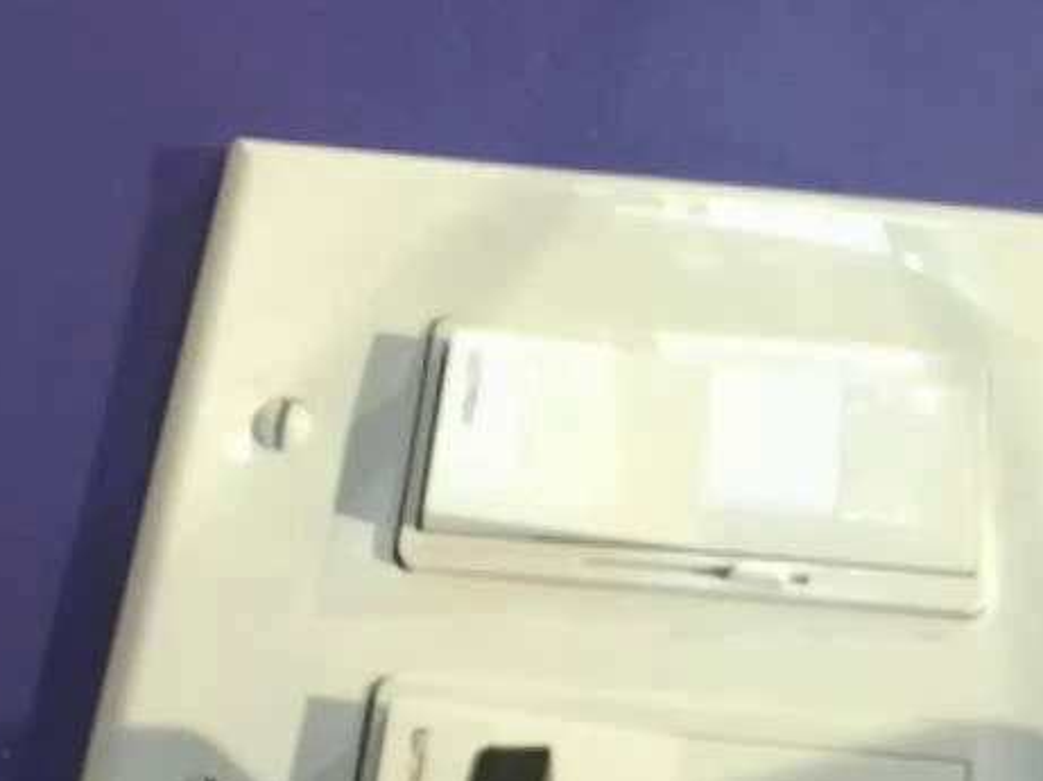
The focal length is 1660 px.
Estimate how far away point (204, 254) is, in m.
0.21
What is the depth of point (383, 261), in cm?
20.2
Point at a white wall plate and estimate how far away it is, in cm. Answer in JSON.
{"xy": [1035, 677], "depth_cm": 18.2}
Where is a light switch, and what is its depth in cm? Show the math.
Pixel: (661, 462)
Edges: (422, 438), (982, 484)
Size in the image = √((982 - 422)² + (484 - 438)²) = 562 px
Actual size ≈ 6.4 cm
Depth = focal length · actual size / size in the image = 1660 · 6.4 / 562 = 18.9 cm
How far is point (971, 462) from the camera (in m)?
0.19
